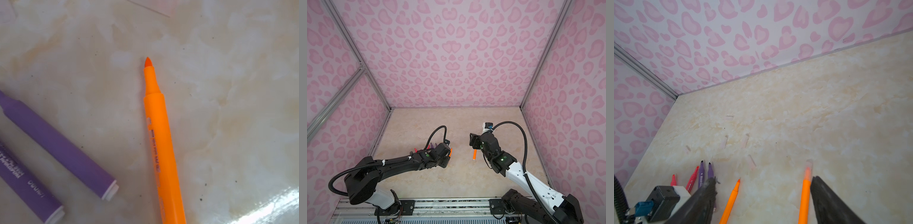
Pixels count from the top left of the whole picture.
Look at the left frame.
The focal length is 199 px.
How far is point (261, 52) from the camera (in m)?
0.146
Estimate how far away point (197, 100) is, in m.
0.147
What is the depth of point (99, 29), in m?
0.157
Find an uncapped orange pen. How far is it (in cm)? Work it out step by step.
Pixel: (159, 157)
Opposite edges: (151, 153), (173, 149)
Apparent size = √((173 − 151)² + (153 − 149)²) = 22 px
True size ≈ 1.6 cm
Distance from the camera = focal length × true size ÷ apparent size = 199 × 1.6 ÷ 22 = 14.5 cm
